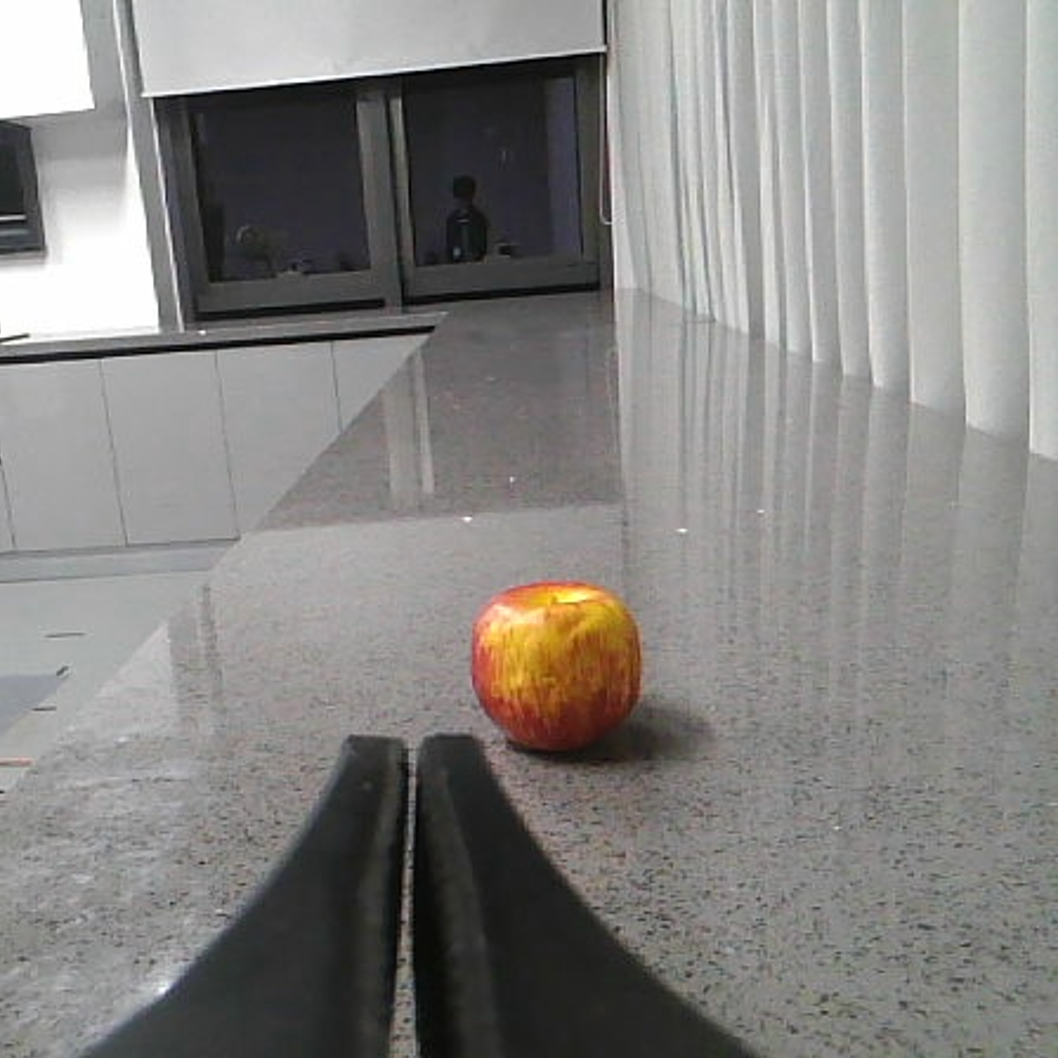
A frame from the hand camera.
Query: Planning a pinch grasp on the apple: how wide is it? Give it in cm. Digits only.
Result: 6.9
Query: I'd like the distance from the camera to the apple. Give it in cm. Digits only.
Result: 46.8
